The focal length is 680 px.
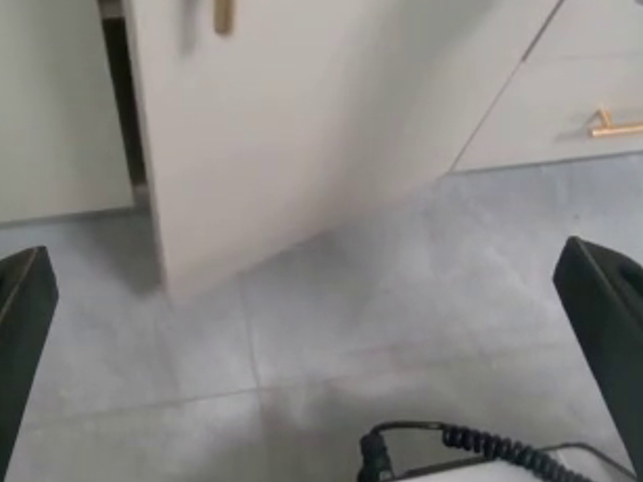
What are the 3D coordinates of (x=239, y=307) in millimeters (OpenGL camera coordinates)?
(-113, -91, -904)

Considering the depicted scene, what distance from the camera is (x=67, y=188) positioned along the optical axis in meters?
0.735

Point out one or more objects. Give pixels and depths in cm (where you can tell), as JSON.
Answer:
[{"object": "ajar door", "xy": [303, 57]}, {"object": "grey floor", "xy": [218, 372], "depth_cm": 85.5}]

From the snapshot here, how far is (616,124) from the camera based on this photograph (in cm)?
89.7

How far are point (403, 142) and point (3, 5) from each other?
1.382ft

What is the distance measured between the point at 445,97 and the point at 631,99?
10.79 inches

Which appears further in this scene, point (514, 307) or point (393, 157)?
point (514, 307)

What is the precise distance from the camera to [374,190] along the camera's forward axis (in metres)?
0.832

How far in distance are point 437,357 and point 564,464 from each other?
0.300 metres

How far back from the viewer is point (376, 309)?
3.070ft

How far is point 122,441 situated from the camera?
2.588 feet

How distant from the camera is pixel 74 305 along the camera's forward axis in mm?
866

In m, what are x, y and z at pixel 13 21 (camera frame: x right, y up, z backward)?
(-0.233, 0.165, -0.506)

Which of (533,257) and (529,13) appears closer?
(529,13)

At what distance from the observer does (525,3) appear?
2.093 feet

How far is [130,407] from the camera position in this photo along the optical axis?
811mm

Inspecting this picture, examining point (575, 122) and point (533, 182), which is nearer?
point (575, 122)

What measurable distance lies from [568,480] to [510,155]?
443 mm
